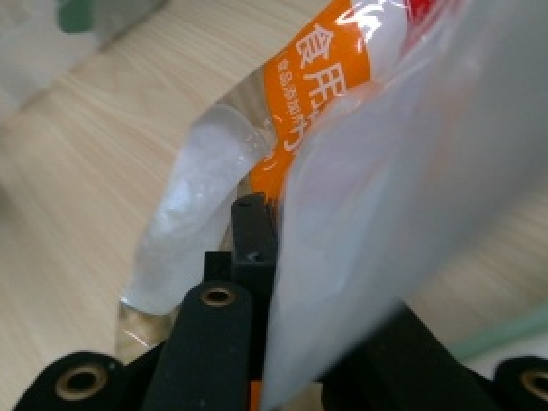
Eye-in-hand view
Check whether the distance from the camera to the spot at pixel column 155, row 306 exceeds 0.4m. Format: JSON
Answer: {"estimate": false}
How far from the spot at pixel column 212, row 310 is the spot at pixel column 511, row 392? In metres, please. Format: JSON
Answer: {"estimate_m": 0.041}
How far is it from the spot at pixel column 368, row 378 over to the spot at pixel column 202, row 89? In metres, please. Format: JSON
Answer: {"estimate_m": 0.248}
